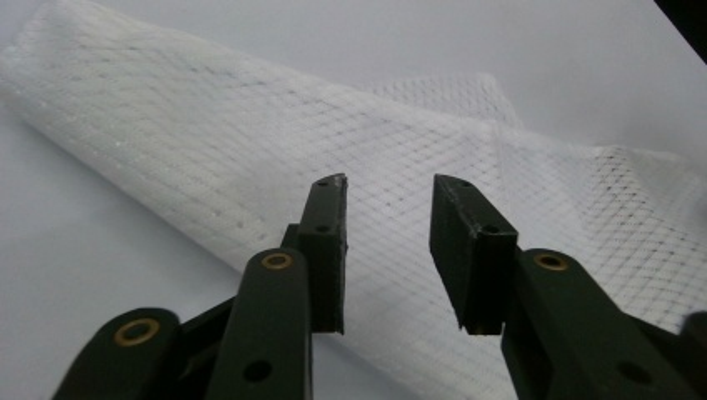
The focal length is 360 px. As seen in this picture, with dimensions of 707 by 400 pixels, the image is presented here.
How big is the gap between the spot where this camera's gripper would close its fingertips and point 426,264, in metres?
0.054

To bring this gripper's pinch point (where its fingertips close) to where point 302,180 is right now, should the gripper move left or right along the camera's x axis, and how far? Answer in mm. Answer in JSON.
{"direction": "left", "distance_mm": 31}

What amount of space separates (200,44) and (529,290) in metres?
0.155

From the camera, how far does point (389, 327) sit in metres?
0.139

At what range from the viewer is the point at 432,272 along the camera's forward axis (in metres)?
0.157

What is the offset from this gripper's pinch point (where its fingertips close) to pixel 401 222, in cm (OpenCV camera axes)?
(1.1, 0.4, 4.8)

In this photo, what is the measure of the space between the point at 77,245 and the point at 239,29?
0.112 m

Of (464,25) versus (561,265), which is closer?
(561,265)

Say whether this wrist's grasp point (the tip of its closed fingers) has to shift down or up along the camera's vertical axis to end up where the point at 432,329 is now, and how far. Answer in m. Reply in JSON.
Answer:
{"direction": "down", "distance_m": 0.046}

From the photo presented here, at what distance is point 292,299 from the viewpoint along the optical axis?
0.061 metres

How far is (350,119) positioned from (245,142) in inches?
1.99

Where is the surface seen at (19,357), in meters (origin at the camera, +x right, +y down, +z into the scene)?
(-0.088, 0.042, 0.095)

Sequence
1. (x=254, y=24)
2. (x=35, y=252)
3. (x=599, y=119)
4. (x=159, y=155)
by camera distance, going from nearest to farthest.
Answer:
1. (x=35, y=252)
2. (x=159, y=155)
3. (x=254, y=24)
4. (x=599, y=119)

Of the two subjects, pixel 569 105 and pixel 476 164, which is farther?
pixel 569 105

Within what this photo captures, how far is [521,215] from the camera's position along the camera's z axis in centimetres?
19.1

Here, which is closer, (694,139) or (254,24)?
(254,24)

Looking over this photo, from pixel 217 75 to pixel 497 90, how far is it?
16.5cm

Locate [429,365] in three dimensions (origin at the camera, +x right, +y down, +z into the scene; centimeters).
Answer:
(3.0, 6.5, 13.9)

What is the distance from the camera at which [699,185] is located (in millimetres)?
277

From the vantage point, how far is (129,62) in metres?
0.138

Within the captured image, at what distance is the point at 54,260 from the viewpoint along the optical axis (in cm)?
10.6

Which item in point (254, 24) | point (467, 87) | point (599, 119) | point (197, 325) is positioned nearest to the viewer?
point (197, 325)

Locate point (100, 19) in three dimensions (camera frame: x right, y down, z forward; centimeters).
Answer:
(-9.8, -7.0, 13.9)

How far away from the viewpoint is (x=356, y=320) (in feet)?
0.443

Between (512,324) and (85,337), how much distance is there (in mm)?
114

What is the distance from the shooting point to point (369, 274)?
0.145 m
